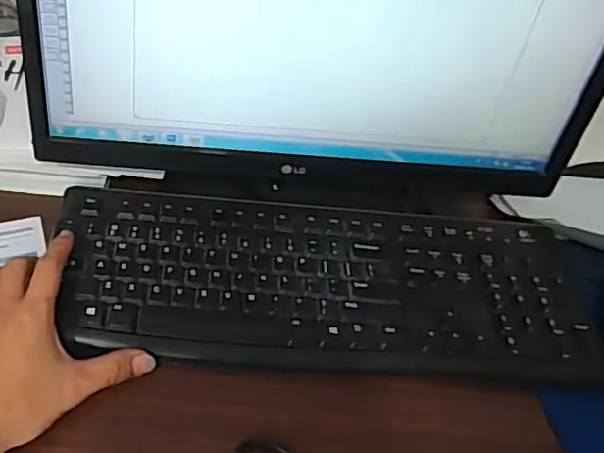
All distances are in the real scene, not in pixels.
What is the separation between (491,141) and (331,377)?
223 millimetres

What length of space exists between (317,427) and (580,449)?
186mm

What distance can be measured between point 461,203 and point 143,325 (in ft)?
1.197

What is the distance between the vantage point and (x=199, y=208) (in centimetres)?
52.8

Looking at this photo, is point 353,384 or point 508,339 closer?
point 353,384

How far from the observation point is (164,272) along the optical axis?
0.482 meters

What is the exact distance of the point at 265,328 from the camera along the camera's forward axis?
47.1 cm

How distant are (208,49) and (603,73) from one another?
290mm

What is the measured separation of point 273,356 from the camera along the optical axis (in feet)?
1.506

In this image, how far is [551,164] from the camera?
0.531 metres

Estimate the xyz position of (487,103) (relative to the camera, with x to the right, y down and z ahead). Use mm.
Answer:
(137, -96, 483)

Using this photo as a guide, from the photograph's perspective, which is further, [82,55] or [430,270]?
[430,270]

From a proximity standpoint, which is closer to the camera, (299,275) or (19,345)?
(19,345)

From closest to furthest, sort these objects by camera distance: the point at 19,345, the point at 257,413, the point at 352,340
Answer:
the point at 19,345 → the point at 257,413 → the point at 352,340

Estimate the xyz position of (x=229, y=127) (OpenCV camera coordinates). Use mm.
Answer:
(-61, -82, 486)

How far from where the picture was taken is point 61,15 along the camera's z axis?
39.2cm

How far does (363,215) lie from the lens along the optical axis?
0.557m

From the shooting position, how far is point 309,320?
483mm

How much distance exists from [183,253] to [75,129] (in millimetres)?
137

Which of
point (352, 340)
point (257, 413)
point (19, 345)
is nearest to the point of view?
point (19, 345)

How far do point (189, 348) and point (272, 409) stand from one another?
73mm

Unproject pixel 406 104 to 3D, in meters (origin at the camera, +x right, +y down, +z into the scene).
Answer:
(0.080, -0.099, 0.491)

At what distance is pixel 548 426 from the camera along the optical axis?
1.616 ft
